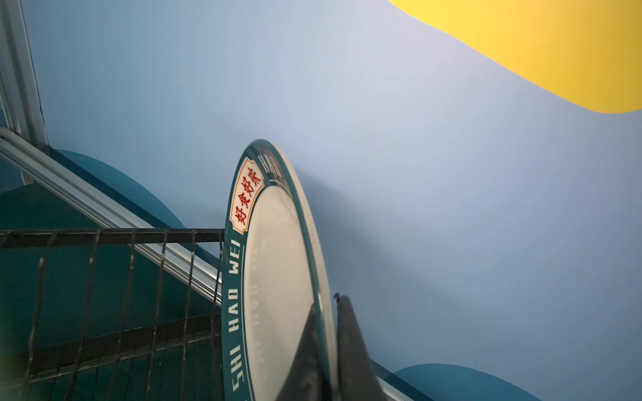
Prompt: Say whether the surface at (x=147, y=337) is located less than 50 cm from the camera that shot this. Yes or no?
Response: Yes

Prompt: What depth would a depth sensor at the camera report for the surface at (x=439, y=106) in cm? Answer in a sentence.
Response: Relative to the camera, the surface at (x=439, y=106) sits at a depth of 22.1 cm.

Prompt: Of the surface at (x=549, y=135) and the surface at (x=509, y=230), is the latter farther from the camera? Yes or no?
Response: Yes

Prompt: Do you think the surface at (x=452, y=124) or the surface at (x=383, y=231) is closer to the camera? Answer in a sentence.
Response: Of the surface at (x=452, y=124) and the surface at (x=383, y=231), the camera is closer to the surface at (x=452, y=124).

